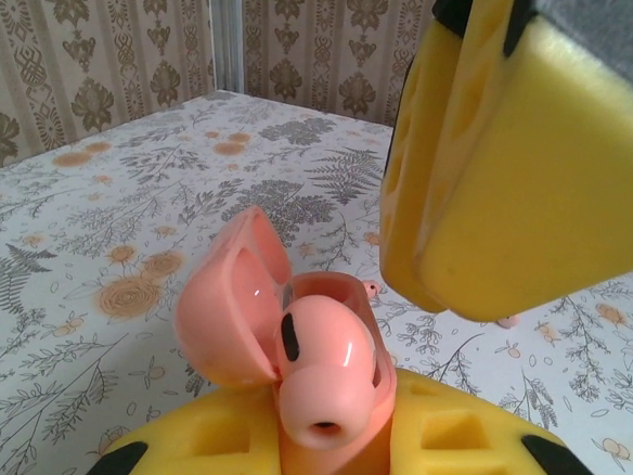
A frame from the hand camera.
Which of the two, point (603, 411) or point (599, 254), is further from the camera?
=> Point (603, 411).
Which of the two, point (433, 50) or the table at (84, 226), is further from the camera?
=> The table at (84, 226).
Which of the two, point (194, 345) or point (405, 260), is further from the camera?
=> Point (405, 260).
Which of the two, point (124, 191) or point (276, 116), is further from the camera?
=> Point (276, 116).
